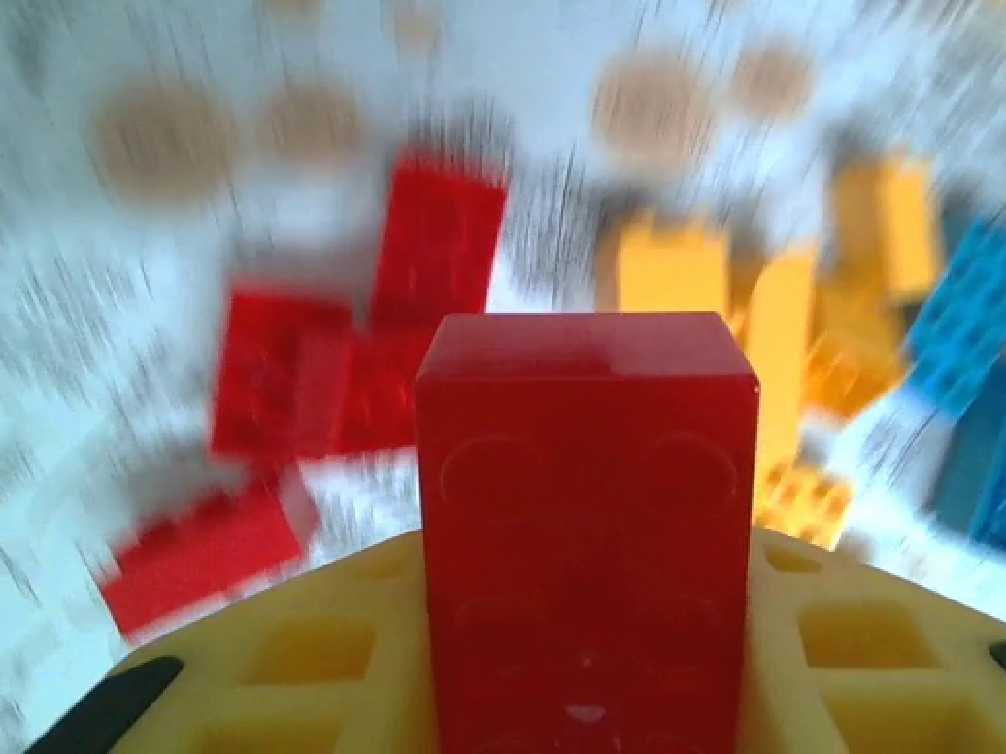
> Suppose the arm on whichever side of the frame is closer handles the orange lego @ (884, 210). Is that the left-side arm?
no
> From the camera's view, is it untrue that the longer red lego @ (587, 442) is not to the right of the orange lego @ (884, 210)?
no
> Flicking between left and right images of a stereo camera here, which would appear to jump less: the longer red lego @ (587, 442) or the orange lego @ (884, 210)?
the orange lego
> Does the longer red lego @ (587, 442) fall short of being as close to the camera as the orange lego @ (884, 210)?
no
